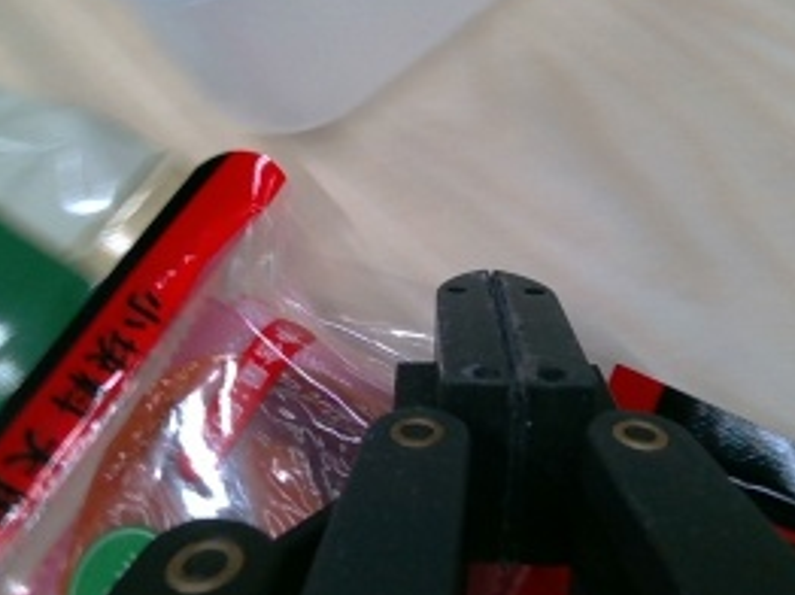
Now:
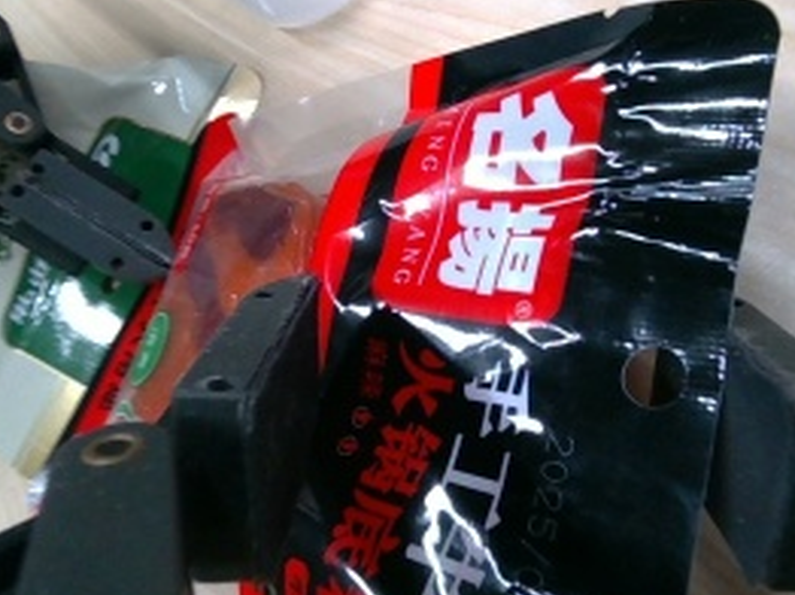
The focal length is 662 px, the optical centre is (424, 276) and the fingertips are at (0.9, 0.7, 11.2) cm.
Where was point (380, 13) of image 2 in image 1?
[380, 142]
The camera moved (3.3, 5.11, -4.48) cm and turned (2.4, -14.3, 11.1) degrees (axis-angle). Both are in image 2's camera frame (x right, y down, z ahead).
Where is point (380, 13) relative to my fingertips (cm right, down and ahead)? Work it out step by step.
Same point in image 1: (380, 142)
Lens distortion: small
With the camera's turn undone = (380, 142) rotated by (-2.4, 14.3, -11.1) degrees = (523, 164)
Shift in y = 164 - 13 = 151 px
Pixels from centre = 164 - 276 = -112 px
Depth = (focal length * move down - pixels from centre * move ahead) / shift = (662 * 5.11 - (-112) * (-4.48)) / 151 = (3382.82 - 501.76) / 151 = 2881.06 / 151 = 19.1 cm
Right of the camera = (x - centre x) * depth / focal length = (380 - 424) * 19.1 / 662 = -1.3 cm
Down from the camera = (y - centre y) * depth / focal length = (13 - 276) * 19.1 / 662 = -7.6 cm
From the fingertips = (right, down, depth) - fingertips = (-1.3, -7.6, 19.1) - (0.9, 0.7, 11.2) = (-2.2, -8.3, 7.9) cm
Between the fingers? no
